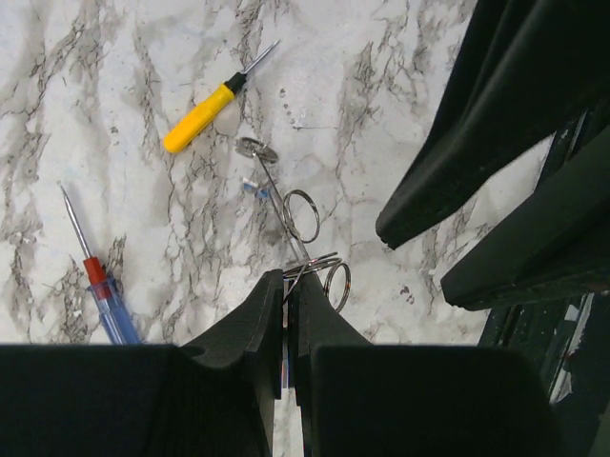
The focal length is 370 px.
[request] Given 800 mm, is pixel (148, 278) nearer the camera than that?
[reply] yes
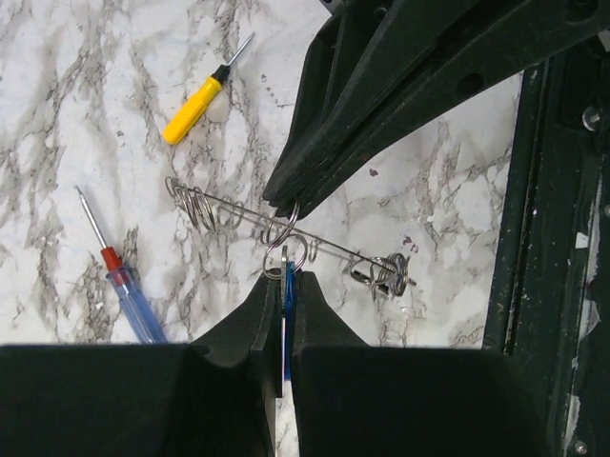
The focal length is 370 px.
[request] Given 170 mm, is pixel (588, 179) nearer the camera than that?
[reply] no
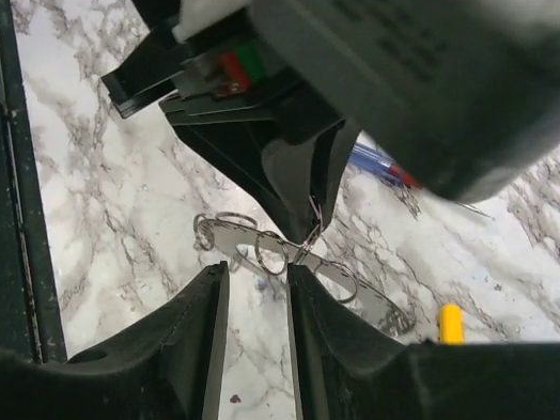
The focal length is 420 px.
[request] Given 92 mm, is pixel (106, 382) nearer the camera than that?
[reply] yes
